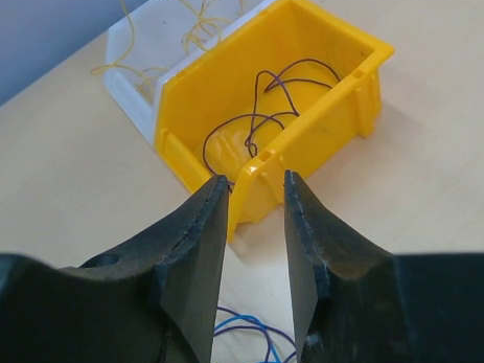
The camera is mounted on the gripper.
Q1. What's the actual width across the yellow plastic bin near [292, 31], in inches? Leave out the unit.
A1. 5.0

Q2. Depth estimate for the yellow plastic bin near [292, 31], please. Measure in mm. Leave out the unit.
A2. 372

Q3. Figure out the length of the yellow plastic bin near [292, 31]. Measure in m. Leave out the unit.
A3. 0.185

